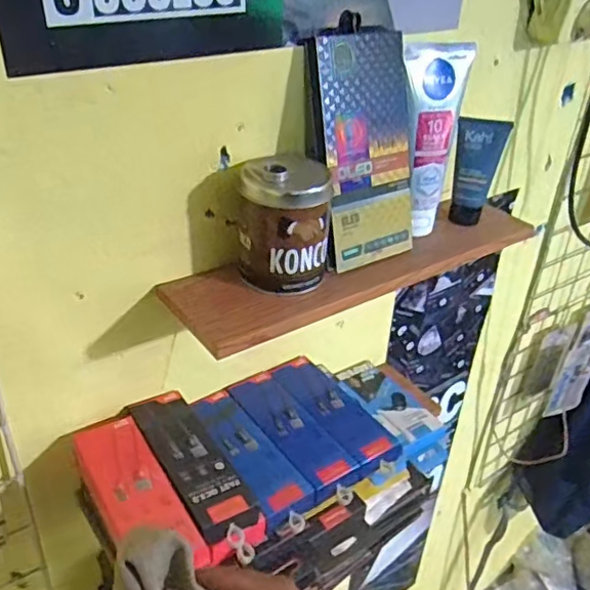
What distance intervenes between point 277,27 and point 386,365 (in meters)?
0.431

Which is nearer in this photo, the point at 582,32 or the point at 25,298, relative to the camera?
the point at 25,298

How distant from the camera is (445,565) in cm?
126.4

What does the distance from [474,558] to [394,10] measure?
1.133m

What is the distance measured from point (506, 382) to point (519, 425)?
188 millimetres

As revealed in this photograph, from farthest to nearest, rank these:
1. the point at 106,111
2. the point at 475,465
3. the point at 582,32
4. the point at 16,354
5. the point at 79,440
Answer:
1. the point at 475,465
2. the point at 582,32
3. the point at 79,440
4. the point at 16,354
5. the point at 106,111

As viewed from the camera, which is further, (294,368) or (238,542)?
(294,368)

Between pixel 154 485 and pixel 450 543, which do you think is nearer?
pixel 154 485

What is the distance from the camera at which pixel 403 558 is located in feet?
3.866

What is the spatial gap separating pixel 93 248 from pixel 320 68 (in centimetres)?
22.7

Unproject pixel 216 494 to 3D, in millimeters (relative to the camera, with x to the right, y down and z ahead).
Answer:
(-61, 155, 477)

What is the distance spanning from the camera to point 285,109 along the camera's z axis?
0.511 metres

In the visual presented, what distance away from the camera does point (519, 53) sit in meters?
0.669

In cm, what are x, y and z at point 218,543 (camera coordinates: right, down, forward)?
(-5.9, 19.3, 47.6)

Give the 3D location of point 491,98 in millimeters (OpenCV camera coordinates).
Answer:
(214, -214, 669)

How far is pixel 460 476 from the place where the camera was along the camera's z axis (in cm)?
115.5

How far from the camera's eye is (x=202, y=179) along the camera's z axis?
0.492m

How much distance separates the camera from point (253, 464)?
1.783ft

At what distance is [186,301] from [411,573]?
3.386 ft

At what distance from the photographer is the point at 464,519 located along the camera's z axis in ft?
4.038

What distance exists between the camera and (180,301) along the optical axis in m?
0.492

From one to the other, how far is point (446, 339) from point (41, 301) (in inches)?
22.43

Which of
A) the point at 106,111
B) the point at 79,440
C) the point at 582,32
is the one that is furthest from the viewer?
the point at 582,32
